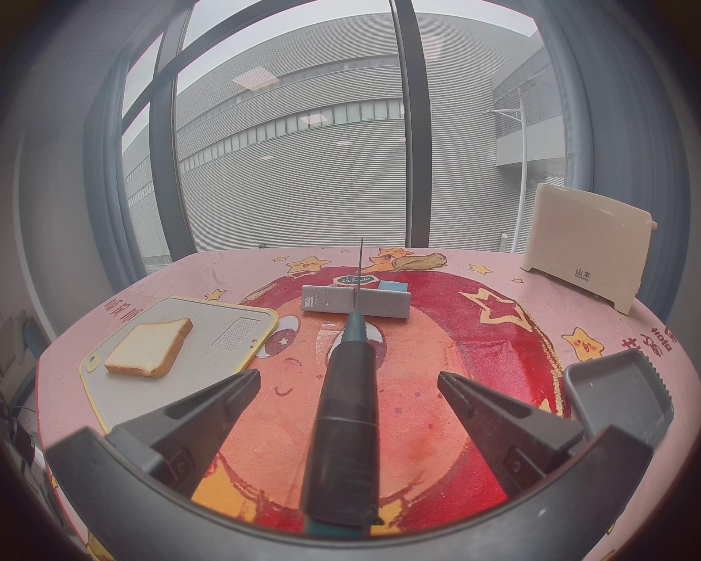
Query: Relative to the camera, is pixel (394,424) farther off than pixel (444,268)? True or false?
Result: false
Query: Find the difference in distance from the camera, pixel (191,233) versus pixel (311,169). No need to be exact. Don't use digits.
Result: thirteen inches
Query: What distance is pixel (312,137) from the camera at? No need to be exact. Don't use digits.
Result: twenty-eight inches
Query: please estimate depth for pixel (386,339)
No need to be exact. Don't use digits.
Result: seven inches
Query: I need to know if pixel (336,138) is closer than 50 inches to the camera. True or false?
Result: true
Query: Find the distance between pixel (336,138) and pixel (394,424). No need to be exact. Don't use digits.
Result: thirty-six inches
